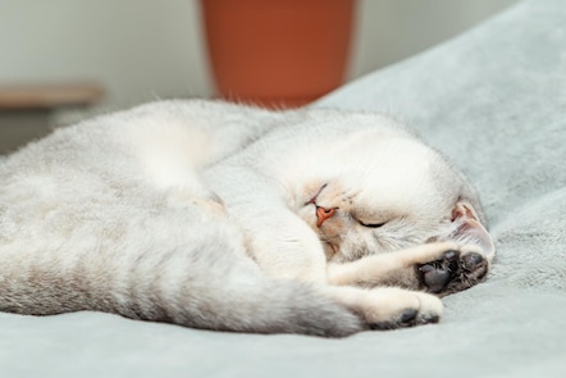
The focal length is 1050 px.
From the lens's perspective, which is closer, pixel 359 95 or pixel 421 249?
pixel 421 249

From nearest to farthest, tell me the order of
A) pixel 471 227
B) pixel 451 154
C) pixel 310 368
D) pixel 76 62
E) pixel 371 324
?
pixel 310 368, pixel 371 324, pixel 471 227, pixel 451 154, pixel 76 62

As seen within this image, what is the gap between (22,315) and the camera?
1202 millimetres

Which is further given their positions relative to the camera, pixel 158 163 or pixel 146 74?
pixel 146 74

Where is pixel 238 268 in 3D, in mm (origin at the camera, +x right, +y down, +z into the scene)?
(-47, 84, 1111)

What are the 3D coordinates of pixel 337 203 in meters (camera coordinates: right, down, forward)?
(0.08, 0.02, 1.47)

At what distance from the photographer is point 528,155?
1.68 m

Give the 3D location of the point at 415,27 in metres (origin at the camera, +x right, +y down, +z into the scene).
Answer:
(0.55, -0.67, 4.38)

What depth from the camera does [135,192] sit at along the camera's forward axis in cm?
135

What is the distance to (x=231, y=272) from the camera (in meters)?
1.10

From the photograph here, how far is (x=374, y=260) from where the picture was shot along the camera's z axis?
4.39ft

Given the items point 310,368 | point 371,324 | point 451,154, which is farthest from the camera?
point 451,154

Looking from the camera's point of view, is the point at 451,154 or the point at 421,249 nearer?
the point at 421,249

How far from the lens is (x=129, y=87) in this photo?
4.53 meters

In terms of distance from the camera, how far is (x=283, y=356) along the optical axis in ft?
3.25

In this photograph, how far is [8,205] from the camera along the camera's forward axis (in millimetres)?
1347

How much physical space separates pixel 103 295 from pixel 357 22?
3.54 metres

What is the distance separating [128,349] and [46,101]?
2.97 m

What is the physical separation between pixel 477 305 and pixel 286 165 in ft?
1.36

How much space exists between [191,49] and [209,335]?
358 centimetres

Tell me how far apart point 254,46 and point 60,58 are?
103cm

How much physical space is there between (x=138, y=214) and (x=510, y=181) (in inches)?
26.5

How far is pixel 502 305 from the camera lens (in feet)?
3.90
